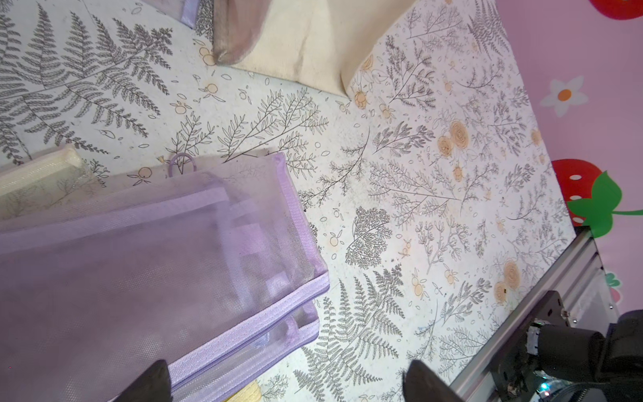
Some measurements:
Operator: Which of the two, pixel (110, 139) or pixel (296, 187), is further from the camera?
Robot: pixel (296, 187)
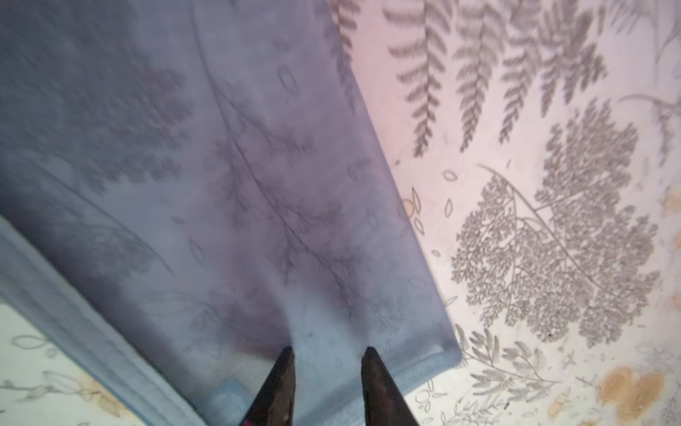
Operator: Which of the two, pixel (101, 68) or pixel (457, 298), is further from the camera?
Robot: pixel (457, 298)
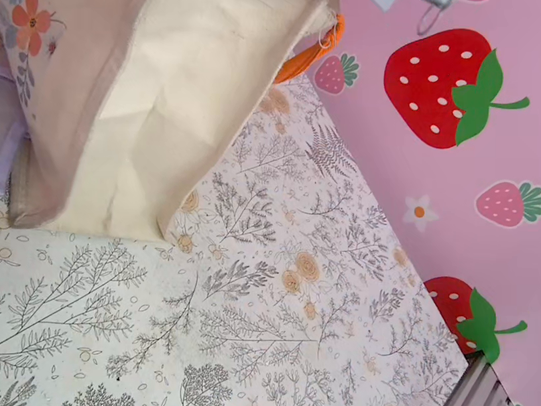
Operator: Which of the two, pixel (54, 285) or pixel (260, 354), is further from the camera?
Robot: pixel (260, 354)
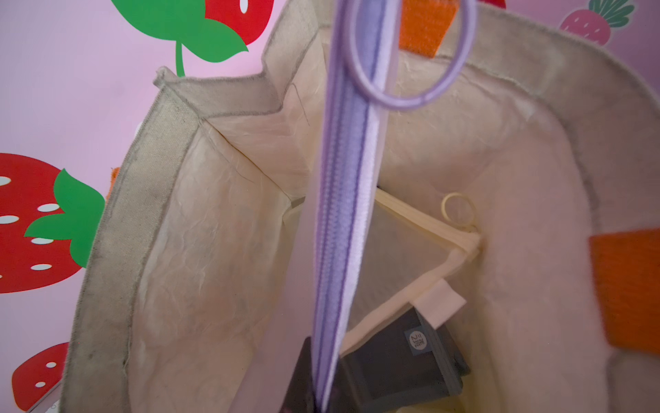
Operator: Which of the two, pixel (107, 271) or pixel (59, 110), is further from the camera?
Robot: pixel (59, 110)
